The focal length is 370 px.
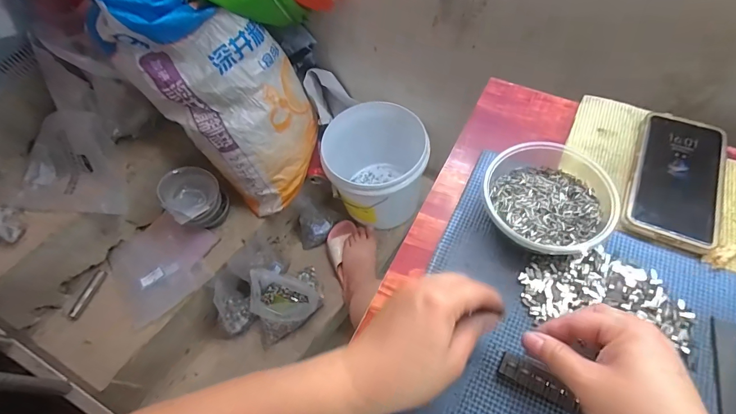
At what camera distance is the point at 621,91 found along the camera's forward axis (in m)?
0.564

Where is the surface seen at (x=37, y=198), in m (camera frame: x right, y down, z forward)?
(-0.801, -0.021, 0.901)

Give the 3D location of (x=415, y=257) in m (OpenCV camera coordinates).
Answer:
(0.047, 0.051, 0.372)

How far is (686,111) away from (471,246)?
0.441 meters

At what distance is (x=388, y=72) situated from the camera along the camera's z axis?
90.1cm

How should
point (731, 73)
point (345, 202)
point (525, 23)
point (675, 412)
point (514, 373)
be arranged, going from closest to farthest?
point (675, 412) → point (514, 373) → point (731, 73) → point (525, 23) → point (345, 202)

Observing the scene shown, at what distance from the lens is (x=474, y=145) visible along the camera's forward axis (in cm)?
44.0

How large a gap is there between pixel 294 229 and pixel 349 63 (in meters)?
0.498

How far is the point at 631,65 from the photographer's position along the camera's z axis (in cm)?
54.2

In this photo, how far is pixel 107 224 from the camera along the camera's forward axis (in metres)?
0.914

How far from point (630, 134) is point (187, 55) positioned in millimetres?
745

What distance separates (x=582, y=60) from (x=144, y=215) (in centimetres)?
105.7

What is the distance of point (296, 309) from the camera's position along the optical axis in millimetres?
908

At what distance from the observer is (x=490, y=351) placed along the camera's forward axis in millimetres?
314

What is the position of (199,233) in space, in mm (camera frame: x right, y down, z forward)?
(-448, 71, 986)

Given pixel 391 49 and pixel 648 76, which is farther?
pixel 391 49

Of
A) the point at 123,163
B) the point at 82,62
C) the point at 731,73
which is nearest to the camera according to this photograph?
the point at 731,73

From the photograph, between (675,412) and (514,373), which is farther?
(514,373)

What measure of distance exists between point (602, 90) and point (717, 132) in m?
0.210

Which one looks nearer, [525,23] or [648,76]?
[648,76]

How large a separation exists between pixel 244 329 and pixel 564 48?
930 millimetres

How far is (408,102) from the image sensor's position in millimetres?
924

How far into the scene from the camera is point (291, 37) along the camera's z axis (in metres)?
0.992
